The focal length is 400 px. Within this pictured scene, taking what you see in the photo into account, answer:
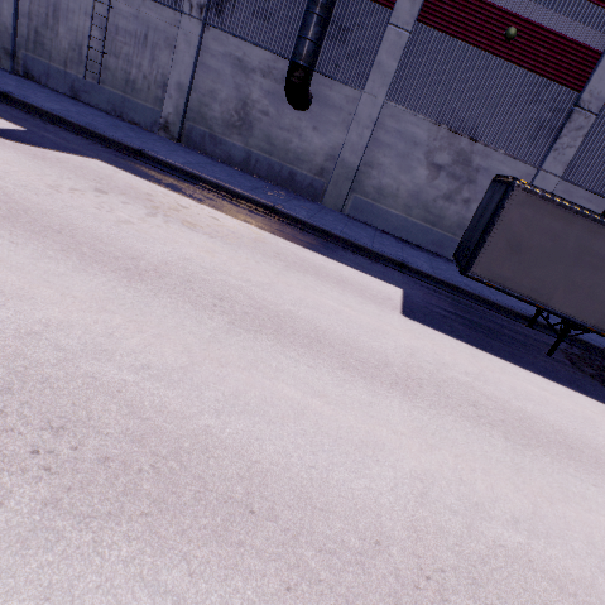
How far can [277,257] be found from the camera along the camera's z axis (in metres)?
10.6

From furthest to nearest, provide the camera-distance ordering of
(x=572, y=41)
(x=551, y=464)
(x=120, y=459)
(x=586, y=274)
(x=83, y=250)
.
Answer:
(x=572, y=41), (x=586, y=274), (x=83, y=250), (x=551, y=464), (x=120, y=459)

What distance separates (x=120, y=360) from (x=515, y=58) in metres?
17.7

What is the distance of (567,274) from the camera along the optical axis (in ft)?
33.9

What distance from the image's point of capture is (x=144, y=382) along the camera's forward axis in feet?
16.2

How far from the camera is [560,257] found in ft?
33.7

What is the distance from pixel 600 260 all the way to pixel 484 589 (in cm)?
960

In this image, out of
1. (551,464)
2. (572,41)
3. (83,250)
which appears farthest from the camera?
(572,41)

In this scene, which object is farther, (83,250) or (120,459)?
(83,250)

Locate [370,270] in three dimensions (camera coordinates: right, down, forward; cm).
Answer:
(221, -99, 1262)

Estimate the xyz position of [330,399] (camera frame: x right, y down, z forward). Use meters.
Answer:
(0.43, 1.41, 5.81)

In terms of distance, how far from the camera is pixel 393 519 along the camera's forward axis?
4.24m

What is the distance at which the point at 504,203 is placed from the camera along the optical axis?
33.6ft

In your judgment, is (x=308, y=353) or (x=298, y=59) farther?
(x=298, y=59)

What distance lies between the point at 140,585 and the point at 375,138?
1743 centimetres

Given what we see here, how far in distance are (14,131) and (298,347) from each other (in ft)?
36.5

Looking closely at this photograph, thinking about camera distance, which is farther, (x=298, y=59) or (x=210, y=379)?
(x=298, y=59)

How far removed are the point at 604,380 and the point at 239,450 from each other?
11.7 m

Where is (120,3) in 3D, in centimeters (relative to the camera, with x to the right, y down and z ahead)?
(-741, -1239, 1785)

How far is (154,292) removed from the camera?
6898 millimetres

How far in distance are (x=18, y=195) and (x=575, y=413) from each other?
12335mm

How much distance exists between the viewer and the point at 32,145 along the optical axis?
38.5ft

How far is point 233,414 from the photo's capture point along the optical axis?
491cm
